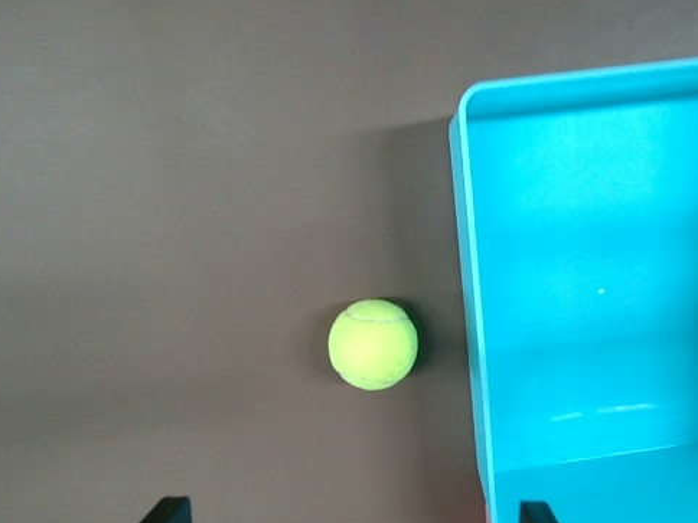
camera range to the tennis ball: 388mm.
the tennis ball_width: 65mm.
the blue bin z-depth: 447mm.
